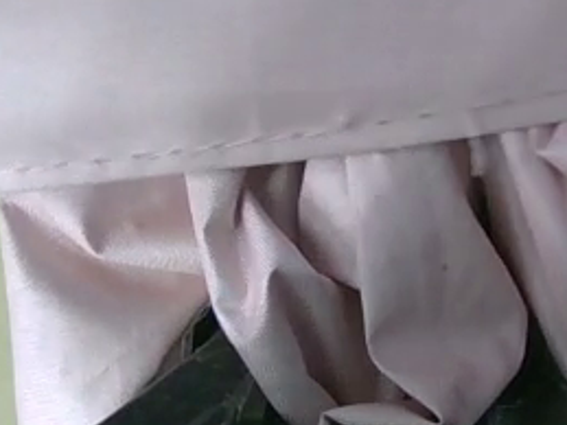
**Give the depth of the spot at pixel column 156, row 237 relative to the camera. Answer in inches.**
5 in

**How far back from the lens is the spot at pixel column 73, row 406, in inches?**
5 in

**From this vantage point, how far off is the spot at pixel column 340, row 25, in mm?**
102 mm

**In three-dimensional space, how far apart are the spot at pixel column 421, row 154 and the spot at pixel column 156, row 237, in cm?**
4 cm

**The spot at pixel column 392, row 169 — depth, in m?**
0.10 m

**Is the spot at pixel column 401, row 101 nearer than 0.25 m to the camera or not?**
yes

